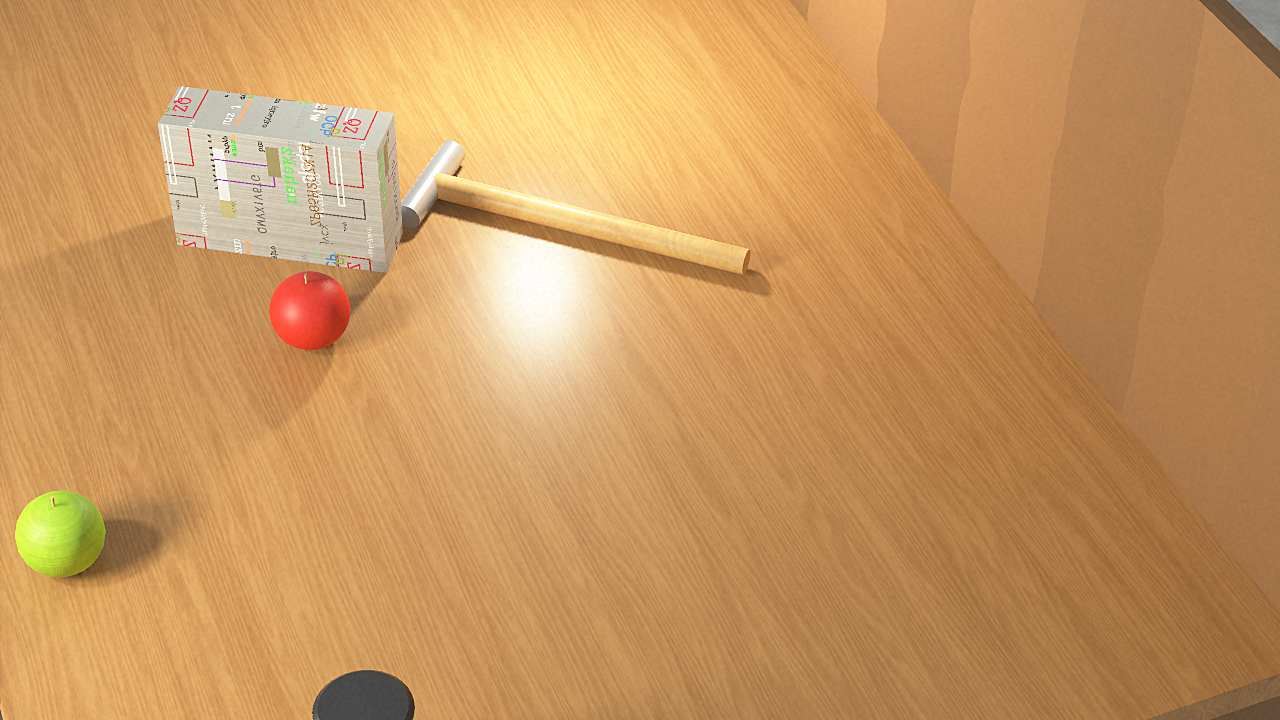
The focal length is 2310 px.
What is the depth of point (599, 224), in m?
2.21
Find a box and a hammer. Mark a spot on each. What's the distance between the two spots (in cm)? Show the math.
Box: at (282, 178), depth ≈ 212.8 cm
Hammer: at (558, 215), depth ≈ 221.8 cm
Difference in the image plane ≈ 25.3 cm
Depth difference = 221.8 - 212.8 = 9.0 cm
Straight-line distance = √(difference in the image plane² + depth difference²) = √(25.3² + 9.0²) = 26.9 cm
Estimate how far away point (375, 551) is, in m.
1.93
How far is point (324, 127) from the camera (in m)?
2.11
